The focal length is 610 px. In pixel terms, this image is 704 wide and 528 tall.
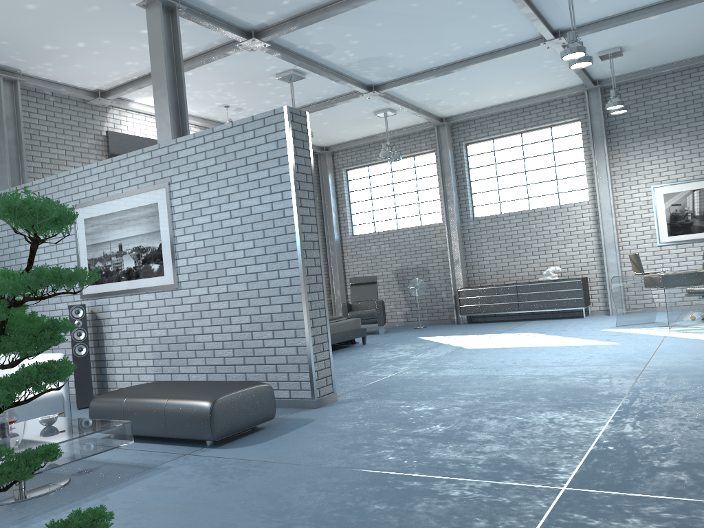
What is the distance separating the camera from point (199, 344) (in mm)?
5631

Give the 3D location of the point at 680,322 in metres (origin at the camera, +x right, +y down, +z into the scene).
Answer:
(3.97, 0.71, 7.36)

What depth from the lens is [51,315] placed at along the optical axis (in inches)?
269

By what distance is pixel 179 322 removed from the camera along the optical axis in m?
5.77

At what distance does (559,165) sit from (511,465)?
9.06 m

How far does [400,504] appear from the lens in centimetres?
268

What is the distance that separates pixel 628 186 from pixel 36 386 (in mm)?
10548

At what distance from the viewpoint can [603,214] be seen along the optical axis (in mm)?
10396

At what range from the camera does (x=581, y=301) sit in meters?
10.3

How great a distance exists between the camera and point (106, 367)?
6349mm

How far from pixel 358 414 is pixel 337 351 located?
4.44 metres

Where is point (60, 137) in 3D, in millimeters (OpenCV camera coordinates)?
(-3932, -1704, 8233)

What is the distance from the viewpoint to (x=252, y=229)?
5262mm

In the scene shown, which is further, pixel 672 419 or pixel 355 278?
pixel 355 278

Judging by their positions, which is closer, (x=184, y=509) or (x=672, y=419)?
(x=184, y=509)

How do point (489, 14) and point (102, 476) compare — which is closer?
point (102, 476)

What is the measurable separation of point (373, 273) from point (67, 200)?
7388 millimetres

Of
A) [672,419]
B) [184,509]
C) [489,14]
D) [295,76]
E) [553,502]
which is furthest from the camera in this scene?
[295,76]

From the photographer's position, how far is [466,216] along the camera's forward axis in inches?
469

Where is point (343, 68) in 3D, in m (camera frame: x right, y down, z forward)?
(-0.12, -2.75, 8.57)

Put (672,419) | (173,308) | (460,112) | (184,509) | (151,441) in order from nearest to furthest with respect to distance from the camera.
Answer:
(184,509) → (672,419) → (151,441) → (173,308) → (460,112)

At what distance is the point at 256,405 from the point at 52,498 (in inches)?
55.8

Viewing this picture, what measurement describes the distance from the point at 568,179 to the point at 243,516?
32.2 ft
